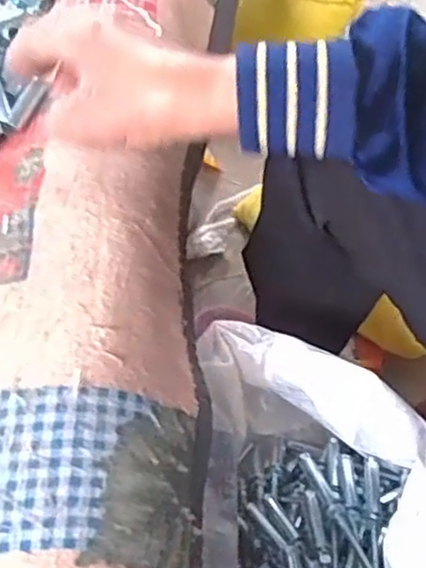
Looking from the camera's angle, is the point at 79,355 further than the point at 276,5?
No

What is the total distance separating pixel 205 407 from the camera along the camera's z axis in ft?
1.50

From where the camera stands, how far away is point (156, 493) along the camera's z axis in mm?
363

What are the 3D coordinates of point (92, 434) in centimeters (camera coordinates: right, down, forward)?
(-5.9, 7.8, 36.2)

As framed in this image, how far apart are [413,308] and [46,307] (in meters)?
0.25

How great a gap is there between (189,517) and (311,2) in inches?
40.87

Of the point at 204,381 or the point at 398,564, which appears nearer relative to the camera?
the point at 398,564

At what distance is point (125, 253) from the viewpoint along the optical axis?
1.410 ft

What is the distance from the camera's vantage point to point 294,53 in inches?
15.06

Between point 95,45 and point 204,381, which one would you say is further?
point 204,381

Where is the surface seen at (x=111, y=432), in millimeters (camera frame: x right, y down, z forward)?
(-51, 78, 366)

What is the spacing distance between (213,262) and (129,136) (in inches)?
26.82

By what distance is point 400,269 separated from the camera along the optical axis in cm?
48.5

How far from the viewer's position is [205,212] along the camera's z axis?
3.642 feet

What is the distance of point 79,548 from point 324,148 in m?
0.25

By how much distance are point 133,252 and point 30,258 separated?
0.06 metres

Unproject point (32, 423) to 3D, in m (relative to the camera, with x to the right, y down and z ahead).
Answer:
(-0.089, 0.072, 0.366)

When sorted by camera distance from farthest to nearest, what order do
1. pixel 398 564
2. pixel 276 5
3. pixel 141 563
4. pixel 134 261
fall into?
pixel 276 5
pixel 134 261
pixel 398 564
pixel 141 563

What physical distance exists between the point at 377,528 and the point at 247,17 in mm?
945

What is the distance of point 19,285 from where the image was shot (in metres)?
0.43

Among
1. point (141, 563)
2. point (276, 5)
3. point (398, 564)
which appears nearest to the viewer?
point (141, 563)

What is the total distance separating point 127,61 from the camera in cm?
39.3

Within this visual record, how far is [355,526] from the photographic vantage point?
1.673ft
